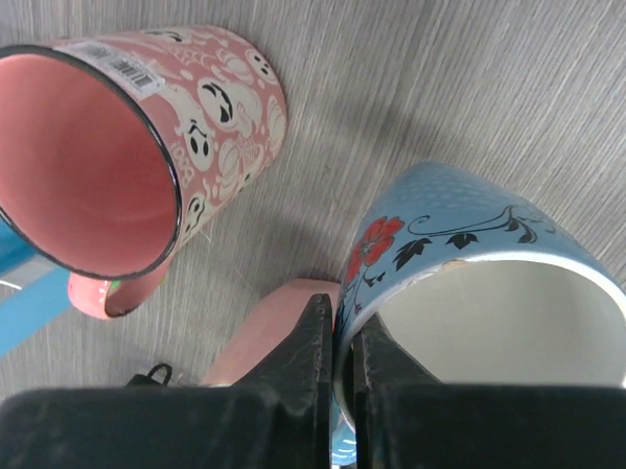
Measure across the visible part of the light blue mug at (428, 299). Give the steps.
Real size ≈ 6.4 cm
Endpoints: (335, 324), (592, 257)
Apparent size = √((592 - 335)² + (324 - 257)²) = 266 px
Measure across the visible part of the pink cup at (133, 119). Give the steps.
Real size ≈ 13.2 cm
Endpoints: (8, 223), (236, 35)
Apparent size = √((236 - 8)² + (223 - 35)²) = 296 px
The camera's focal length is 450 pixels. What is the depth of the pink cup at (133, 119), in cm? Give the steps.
Depth = focal length · real size / apparent size = 450 · 13.2 / 296 = 20.1 cm
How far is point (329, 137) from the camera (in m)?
0.26
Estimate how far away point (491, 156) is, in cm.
24.2
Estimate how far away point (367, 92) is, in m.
0.24
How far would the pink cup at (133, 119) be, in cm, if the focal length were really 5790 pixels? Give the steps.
Depth = focal length · real size / apparent size = 5790 · 13.2 / 296 = 258.2 cm
